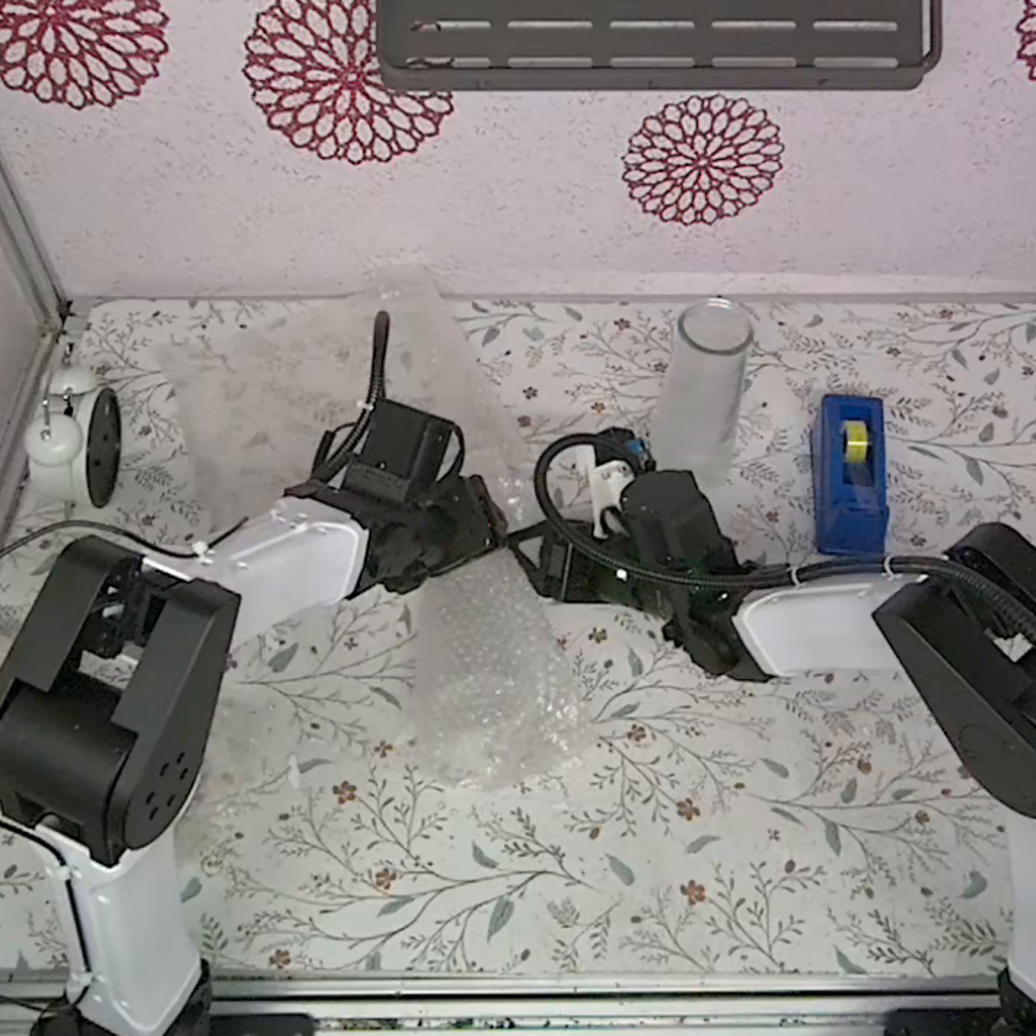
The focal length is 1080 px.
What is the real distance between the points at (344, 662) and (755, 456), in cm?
45.8
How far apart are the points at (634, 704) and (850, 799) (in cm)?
18.9
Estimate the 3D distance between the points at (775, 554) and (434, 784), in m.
0.39
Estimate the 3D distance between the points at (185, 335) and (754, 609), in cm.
74.9
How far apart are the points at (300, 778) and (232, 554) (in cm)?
38.1
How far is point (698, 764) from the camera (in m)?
0.90
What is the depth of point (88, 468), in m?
0.98
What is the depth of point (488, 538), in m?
0.88
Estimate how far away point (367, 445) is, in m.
0.79
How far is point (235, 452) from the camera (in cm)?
111.5
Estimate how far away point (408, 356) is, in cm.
118.8
